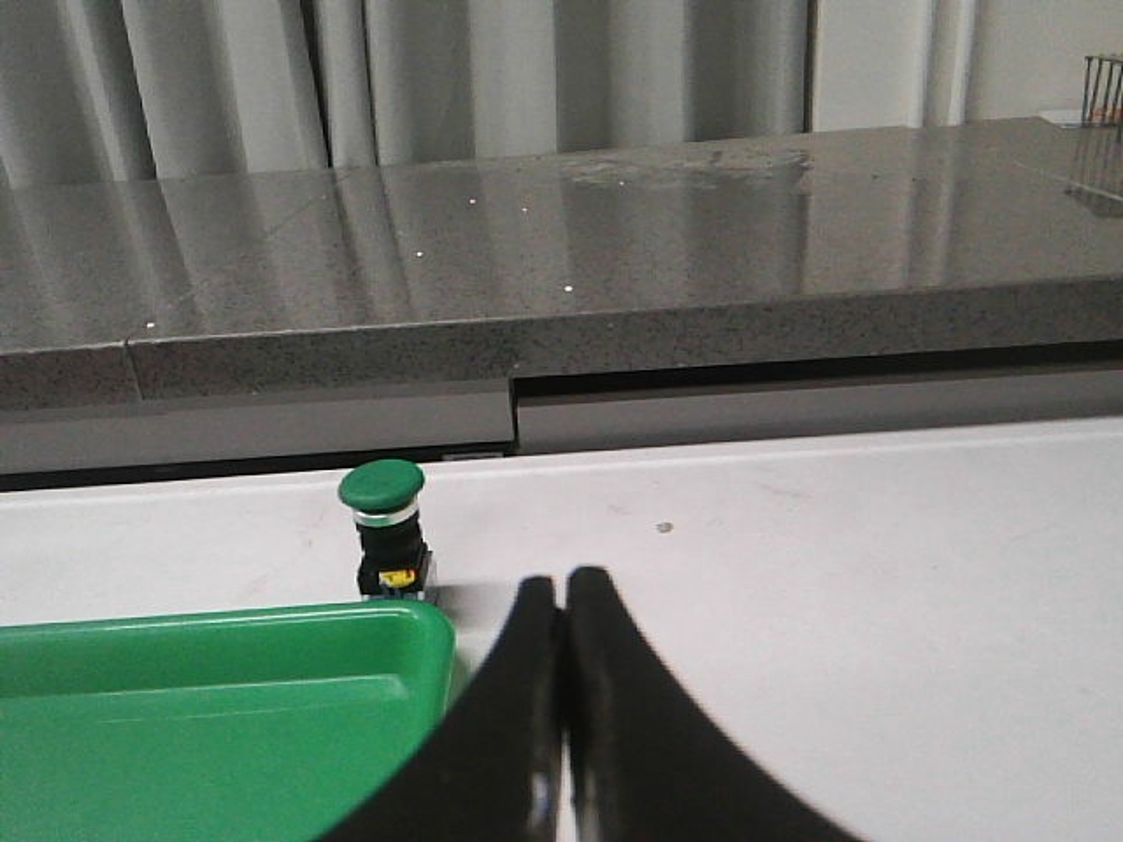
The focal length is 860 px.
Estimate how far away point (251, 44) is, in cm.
104.1
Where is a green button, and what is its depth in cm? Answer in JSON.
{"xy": [379, 486], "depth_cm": 38.7}
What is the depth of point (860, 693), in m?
0.360
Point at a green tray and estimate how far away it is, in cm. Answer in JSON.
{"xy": [243, 723], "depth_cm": 36.9}
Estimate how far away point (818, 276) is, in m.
0.547
